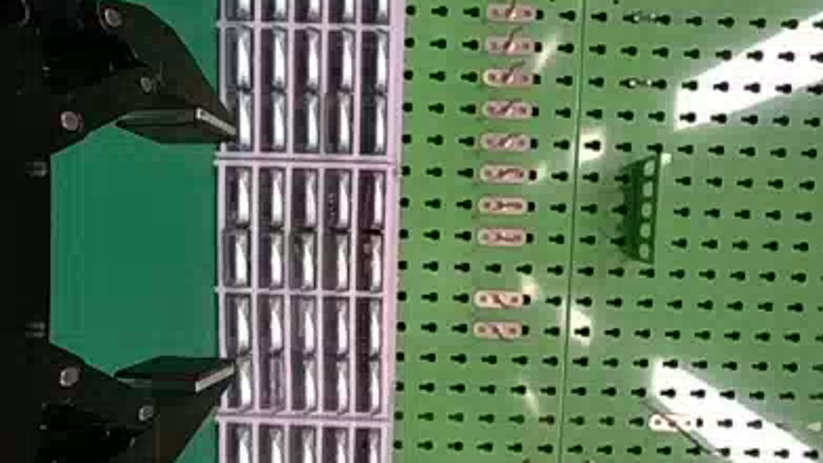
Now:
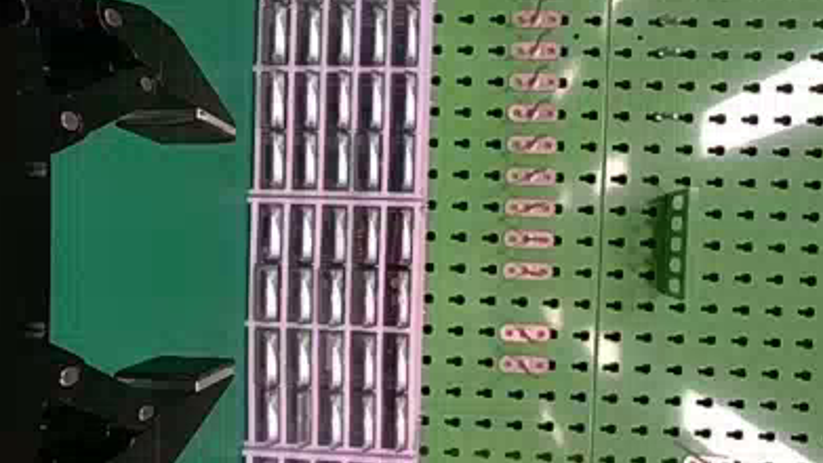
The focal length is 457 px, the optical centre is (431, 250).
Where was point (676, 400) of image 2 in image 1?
[644, 362]
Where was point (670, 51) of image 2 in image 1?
[645, 16]
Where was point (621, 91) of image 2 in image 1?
[596, 56]
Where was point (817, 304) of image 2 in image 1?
[778, 268]
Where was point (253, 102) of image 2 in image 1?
[218, 59]
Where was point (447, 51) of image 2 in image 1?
[421, 11]
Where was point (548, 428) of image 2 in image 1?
[521, 391]
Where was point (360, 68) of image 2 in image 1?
[330, 25]
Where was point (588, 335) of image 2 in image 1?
[560, 301]
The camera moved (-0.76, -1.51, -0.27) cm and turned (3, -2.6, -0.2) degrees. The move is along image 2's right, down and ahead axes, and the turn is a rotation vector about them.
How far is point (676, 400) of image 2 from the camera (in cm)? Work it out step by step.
In image 1: (644, 362)
Lens distortion: small
With the camera's turn undone = (644, 362) rotated by (-3, 2.6, 0.2) degrees = (673, 391)
Parallax in y = 391 - 400 = -9 px, too small to triangulate
Depth by eye ≈ 72.4 cm
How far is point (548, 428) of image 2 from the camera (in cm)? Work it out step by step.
In image 1: (521, 391)
Lens distortion: small
With the camera's turn undone = (521, 391) rotated by (-3, 2.6, 0.2) degrees = (544, 420)
Parallax in y = 420 - 428 = -8 px, too small to triangulate
Depth by eye ≈ 73.9 cm
